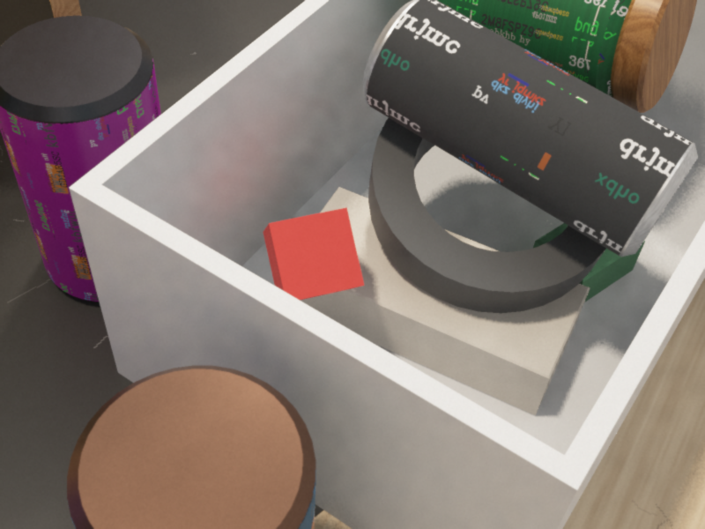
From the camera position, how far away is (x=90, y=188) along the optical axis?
33.4 centimetres

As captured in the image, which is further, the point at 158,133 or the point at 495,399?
the point at 495,399

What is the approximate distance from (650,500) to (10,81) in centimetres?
31.4

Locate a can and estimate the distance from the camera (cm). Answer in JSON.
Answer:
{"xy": [526, 124], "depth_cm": 36.6}

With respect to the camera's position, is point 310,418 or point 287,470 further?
point 310,418

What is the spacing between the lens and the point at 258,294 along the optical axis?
0.307m

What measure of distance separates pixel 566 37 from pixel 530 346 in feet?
0.449

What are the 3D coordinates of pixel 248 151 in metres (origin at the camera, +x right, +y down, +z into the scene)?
(-0.046, -0.050, 0.415)

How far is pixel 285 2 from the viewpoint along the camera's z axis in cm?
61.2

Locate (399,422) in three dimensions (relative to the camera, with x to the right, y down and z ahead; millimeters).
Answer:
(15, 51, 303)

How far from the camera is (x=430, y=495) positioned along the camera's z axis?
323 millimetres

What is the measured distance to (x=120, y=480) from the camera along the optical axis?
0.897 ft

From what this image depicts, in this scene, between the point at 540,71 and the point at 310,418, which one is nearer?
the point at 310,418

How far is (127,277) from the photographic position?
0.353m

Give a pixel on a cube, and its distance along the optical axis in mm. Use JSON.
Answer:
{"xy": [314, 254], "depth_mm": 384}

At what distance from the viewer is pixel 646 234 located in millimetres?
361

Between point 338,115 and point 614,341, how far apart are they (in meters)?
0.176

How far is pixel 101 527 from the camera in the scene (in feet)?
0.867

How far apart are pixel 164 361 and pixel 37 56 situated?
13.3 centimetres
